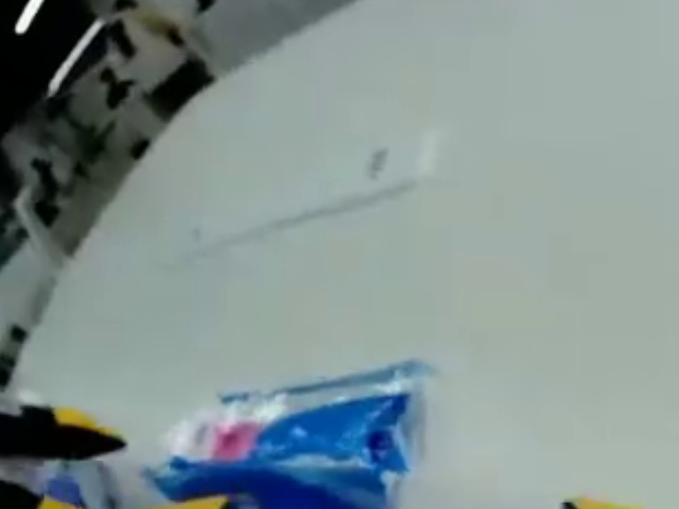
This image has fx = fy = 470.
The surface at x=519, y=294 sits 18.5 cm from the camera.
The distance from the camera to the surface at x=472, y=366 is 17.6 cm.
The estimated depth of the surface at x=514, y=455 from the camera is 14.2 cm.
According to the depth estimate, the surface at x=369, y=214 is 28.5 cm from the camera.
